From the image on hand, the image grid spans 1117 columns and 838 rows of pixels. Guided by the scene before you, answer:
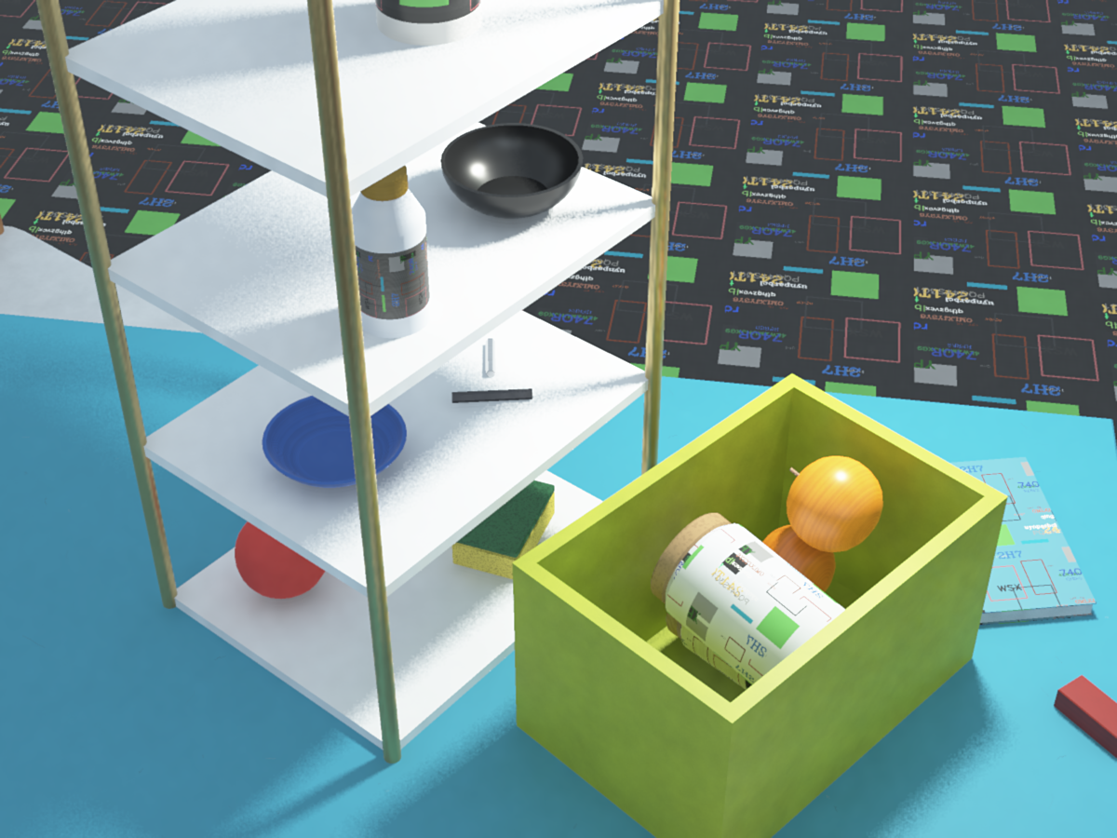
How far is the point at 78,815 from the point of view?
1.236 meters

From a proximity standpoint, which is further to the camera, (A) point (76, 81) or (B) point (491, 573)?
(A) point (76, 81)

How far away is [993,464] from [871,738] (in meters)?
0.338

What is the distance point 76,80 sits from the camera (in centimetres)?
337.3

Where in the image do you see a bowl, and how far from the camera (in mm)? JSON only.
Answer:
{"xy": [325, 442], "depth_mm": 1283}

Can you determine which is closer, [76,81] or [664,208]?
[664,208]

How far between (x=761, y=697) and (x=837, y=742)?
156mm

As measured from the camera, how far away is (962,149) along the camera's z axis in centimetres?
316.9

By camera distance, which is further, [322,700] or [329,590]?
[329,590]

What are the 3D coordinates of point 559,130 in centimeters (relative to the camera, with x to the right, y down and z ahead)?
(0.3, -53.6, 322.2)

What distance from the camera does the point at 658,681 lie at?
3.679 ft

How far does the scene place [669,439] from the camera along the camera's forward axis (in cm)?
155.4

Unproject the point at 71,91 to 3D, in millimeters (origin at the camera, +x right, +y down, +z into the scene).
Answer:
(-309, -207, 1097)

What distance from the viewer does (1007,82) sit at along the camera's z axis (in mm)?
3362

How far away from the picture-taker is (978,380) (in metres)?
2.645

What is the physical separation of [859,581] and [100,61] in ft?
2.318

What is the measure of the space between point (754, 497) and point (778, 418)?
0.073 meters

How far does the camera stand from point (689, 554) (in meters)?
1.225
